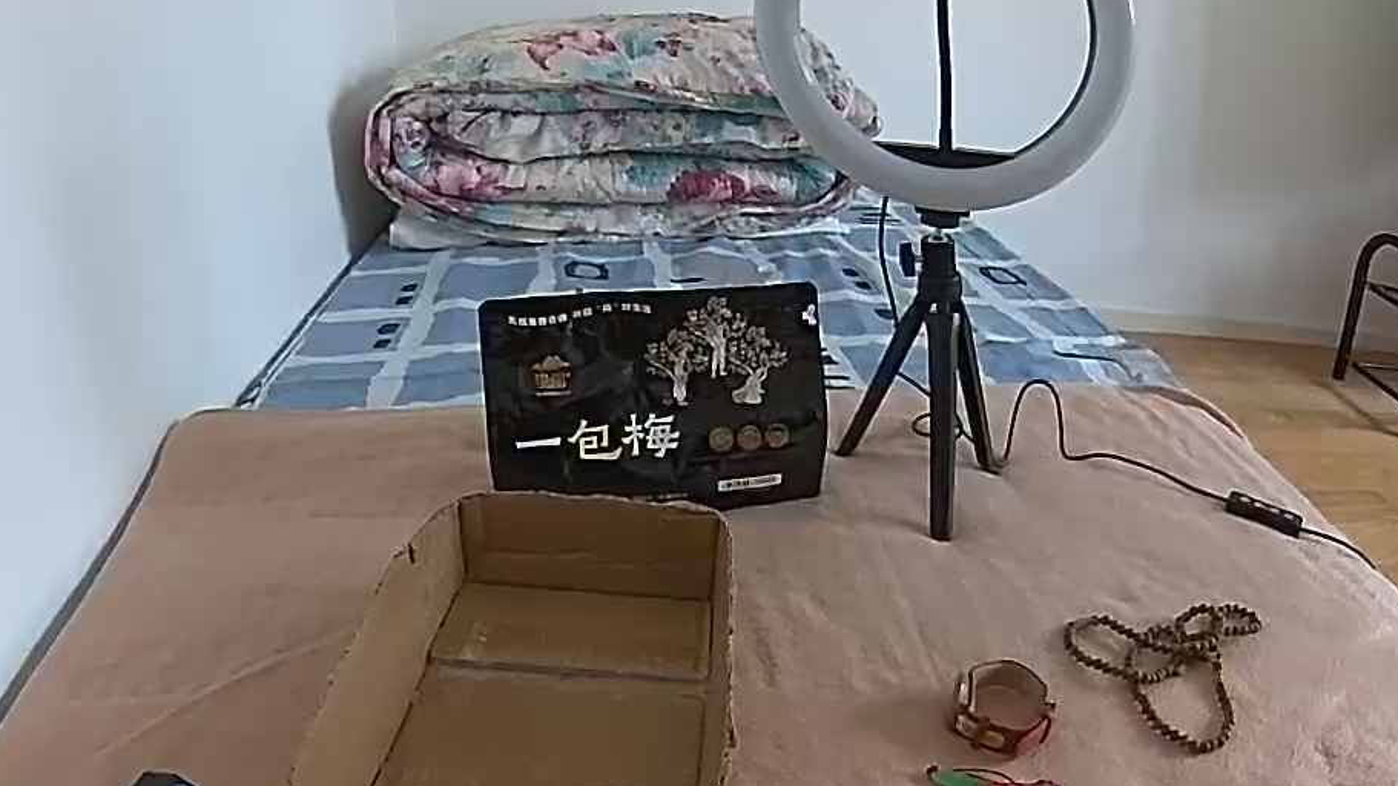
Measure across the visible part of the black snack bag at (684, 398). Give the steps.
Actual size ≈ 23.5 cm
Opposite edges: (485, 407), (825, 392)
Apparent size = √((825 - 485)² + (407 - 392)²) = 340 px
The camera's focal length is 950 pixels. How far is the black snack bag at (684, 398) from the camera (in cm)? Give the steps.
Distance = focal length × actual size / apparent size = 950 × 23.5 / 340 = 65.7 cm
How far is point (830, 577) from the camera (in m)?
0.584
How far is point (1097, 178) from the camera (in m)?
1.733
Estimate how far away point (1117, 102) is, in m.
0.498
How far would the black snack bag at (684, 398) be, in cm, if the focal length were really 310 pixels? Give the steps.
Distance = focal length × actual size / apparent size = 310 × 23.5 / 340 = 21.4 cm
